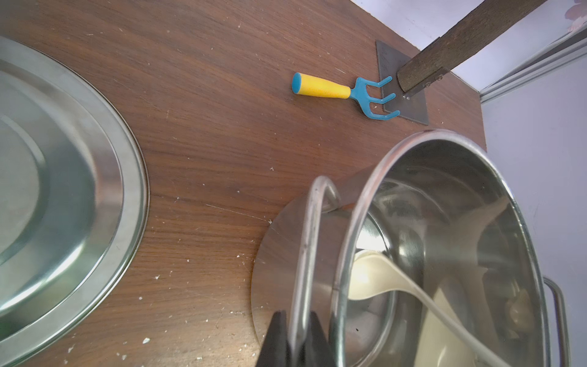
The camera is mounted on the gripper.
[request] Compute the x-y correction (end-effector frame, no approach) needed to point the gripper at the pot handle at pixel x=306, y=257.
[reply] Slide 5 millimetres to the right and 27 millimetres up.
